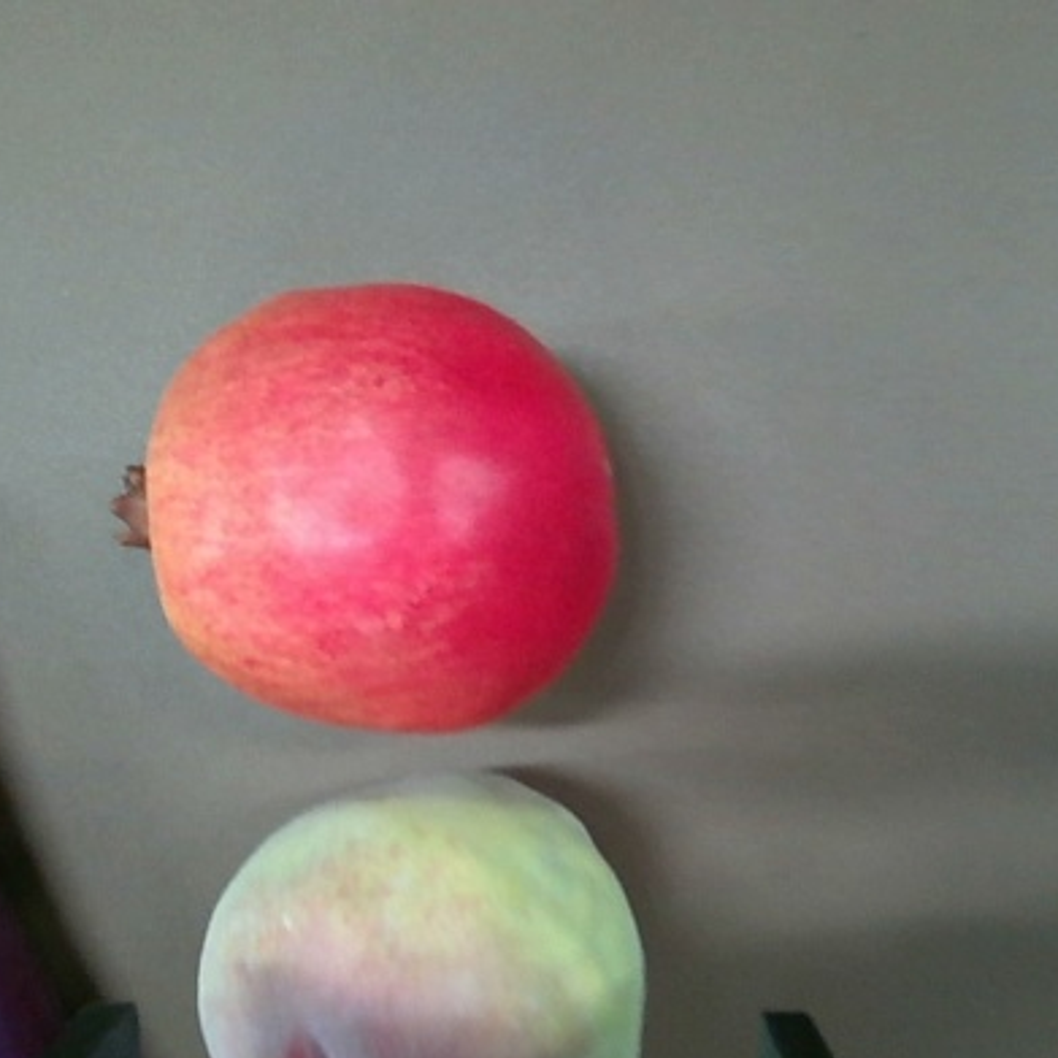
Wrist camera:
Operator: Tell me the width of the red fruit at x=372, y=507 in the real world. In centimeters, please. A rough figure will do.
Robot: I'd estimate 7cm.
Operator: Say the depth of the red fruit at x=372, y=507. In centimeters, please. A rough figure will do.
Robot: I'd say 15cm.
